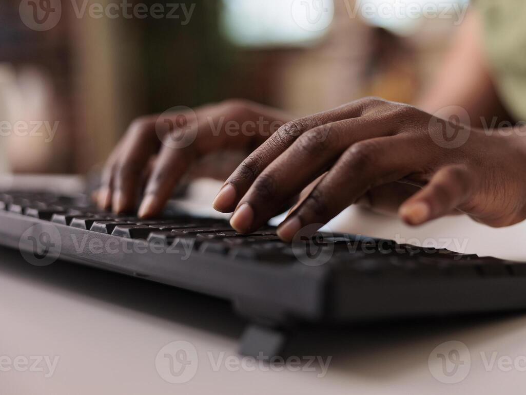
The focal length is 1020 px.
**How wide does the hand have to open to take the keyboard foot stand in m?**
Around 0.020 metres, I'd say.

